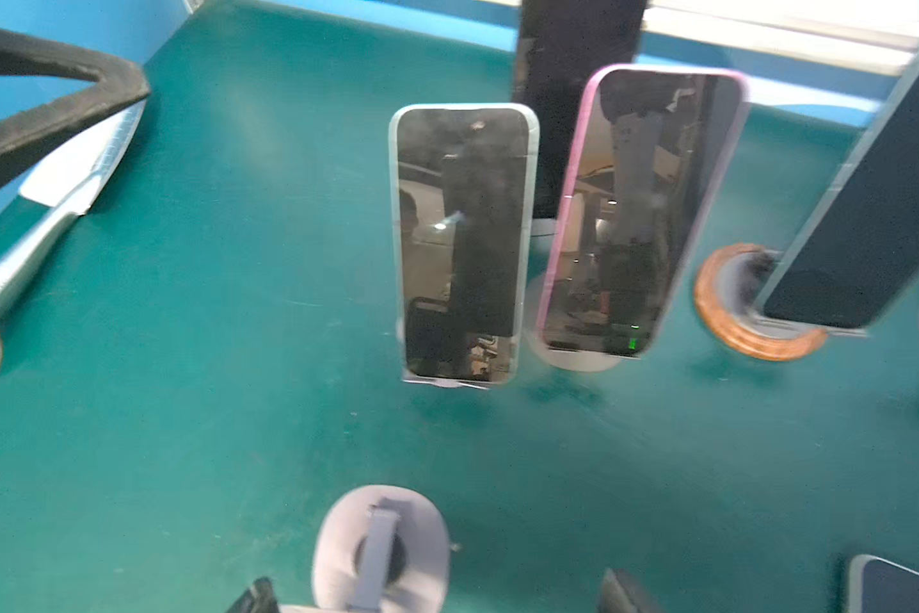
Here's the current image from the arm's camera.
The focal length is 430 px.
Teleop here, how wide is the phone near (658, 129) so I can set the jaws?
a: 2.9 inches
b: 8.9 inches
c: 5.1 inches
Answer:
a
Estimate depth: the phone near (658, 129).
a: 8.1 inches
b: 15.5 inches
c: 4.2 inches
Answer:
a
